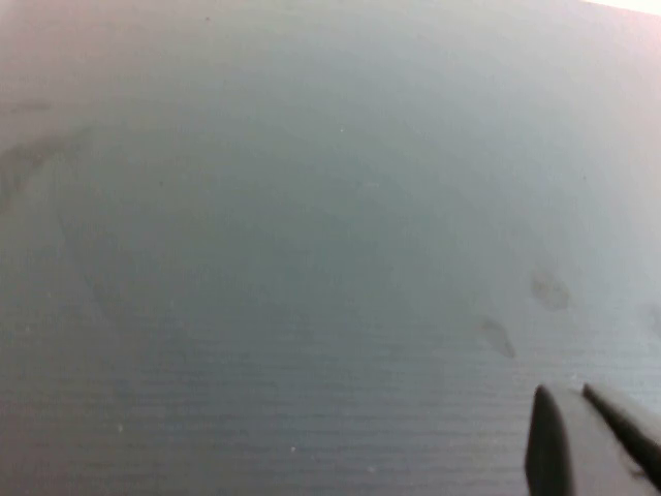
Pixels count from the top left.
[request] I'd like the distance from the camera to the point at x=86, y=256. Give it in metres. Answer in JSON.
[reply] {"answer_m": 0.191}
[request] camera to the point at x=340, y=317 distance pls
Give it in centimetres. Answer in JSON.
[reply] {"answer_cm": 19.3}
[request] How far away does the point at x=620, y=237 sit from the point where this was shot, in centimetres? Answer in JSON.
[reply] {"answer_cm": 25.6}
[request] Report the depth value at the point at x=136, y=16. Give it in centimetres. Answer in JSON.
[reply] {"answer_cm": 32.0}
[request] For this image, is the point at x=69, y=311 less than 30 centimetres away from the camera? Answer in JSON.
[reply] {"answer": true}
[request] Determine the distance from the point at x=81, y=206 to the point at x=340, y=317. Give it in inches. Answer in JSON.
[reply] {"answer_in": 3.7}
